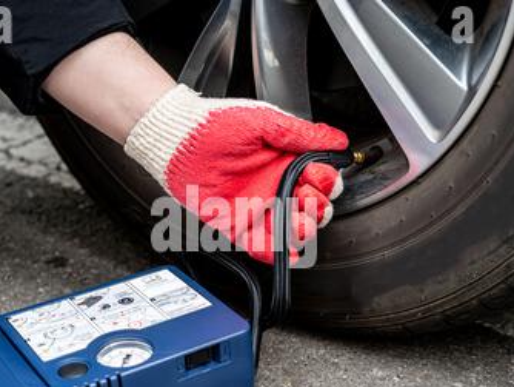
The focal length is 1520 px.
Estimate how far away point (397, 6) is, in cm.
122.6
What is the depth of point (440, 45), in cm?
121.2
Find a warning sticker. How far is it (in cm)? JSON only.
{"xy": [105, 313], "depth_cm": 120.9}
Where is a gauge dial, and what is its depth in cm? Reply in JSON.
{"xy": [125, 353], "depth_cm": 115.9}
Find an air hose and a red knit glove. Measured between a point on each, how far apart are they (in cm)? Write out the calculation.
Air hose: at (283, 244), depth ≈ 122.0 cm
Red knit glove: at (237, 164), depth ≈ 121.9 cm
Offset across the image ≈ 7.4 cm
Depth offset = 122.0 − 121.9 = 0.1 cm
Straight-line distance = √(offset across the image² + depth offset²) = √(7.4² + 0.1²) = 7.4 cm
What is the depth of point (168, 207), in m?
1.371
